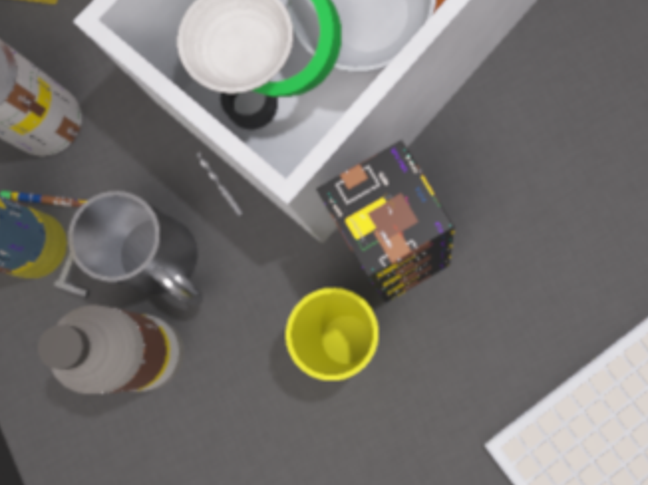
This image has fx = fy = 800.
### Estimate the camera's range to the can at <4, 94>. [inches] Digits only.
25.8

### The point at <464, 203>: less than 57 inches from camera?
yes

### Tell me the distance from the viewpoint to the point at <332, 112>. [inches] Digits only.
29.1

